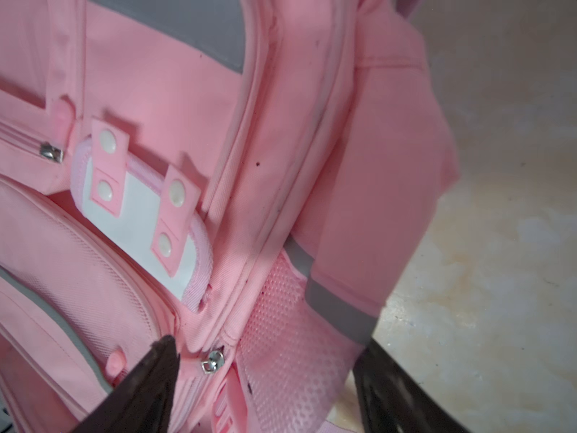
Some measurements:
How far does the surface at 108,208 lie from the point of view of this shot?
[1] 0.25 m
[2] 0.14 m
[2] 0.14 m
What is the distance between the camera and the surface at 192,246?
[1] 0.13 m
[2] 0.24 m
[1] 0.13 m
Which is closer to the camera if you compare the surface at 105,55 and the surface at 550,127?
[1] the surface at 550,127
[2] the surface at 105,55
[2] the surface at 105,55
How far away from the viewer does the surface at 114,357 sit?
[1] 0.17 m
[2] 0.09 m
[1] 0.17 m
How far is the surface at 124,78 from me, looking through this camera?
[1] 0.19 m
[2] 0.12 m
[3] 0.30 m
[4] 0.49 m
[2] 0.12 m
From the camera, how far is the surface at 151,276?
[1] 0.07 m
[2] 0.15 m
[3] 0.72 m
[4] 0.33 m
[2] 0.15 m
